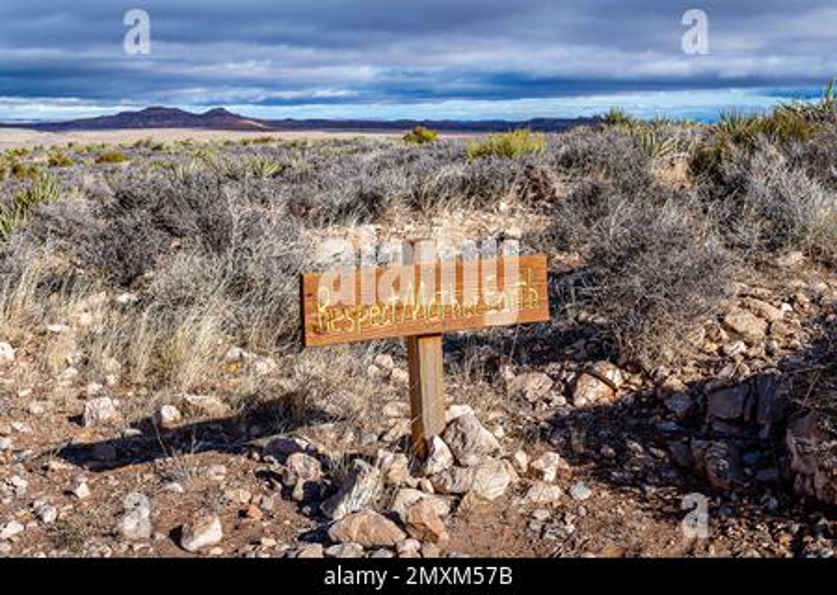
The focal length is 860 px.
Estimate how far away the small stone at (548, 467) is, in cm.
419.5
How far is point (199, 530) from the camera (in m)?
3.55
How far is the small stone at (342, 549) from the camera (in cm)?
341.4
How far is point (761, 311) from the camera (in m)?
5.45
